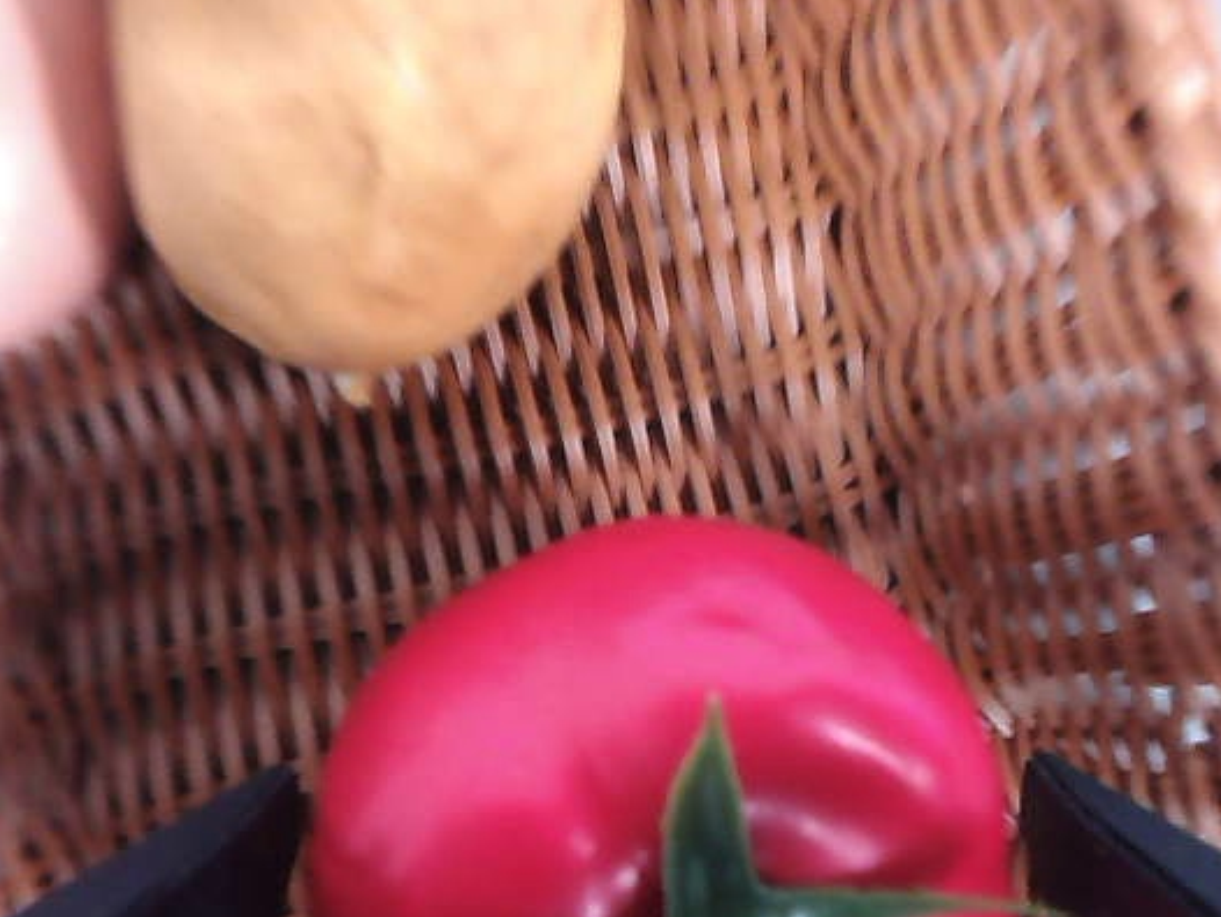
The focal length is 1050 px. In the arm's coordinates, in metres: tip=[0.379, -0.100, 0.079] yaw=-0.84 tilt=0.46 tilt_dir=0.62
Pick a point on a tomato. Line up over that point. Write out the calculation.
Tomato: pixel (651, 816)
Where the gripper would land: (673, 788)
Gap right in the picture ~ -0.004 m
Gap up in the picture ~ 0.001 m
Picture right, in the arm's axes = (cos(yaw), sin(yaw)) = (cos(-0.84), sin(-0.84)) = (0.667, -0.745)
Picture up, in the arm's axes = (-sin(yaw), cos(yaw)) = (0.745, 0.667)
Move = gap right * picture right + gap up * picture up = -0.004 * (0.667, -0.745) + 0.001 * (0.745, 0.667) = (-0.002, 0.004) m
Goal = tip + move = (0.379, -0.100) + (-0.002, 0.004) = (0.377, -0.096) m
Distance to move = sqrt((-0.002)**2 + 0.004**2) = 0.004 m
Lined up before the move (within 0.02 m)? 0.004 < 0.02, so yes
